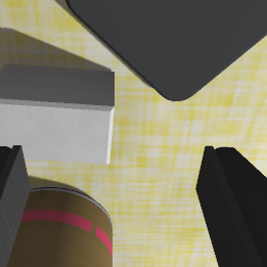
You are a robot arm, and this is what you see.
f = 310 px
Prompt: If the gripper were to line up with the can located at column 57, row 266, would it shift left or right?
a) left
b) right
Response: a

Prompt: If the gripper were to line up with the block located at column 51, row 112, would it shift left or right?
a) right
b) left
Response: b

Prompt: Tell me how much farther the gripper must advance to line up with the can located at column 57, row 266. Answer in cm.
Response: 1.8 centimetres

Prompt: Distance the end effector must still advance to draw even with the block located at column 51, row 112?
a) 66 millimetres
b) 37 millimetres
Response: b

